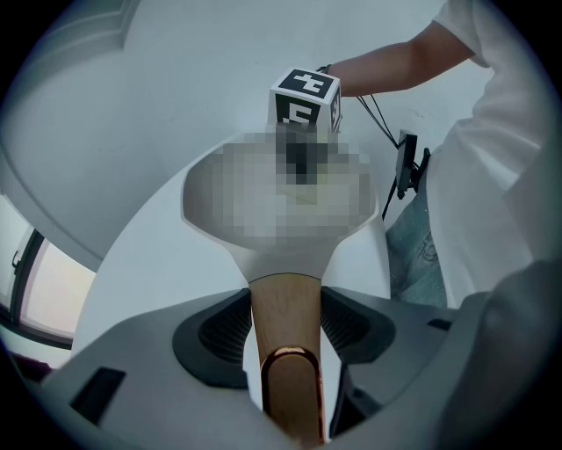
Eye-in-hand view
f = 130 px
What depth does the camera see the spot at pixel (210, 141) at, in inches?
25.7 in
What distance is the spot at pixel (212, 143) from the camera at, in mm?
659 mm
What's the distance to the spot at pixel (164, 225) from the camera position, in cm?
25.2 cm
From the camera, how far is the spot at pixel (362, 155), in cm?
52.0 cm
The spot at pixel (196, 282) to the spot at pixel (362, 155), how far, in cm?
74.0 cm
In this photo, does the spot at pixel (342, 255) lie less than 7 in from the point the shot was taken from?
no
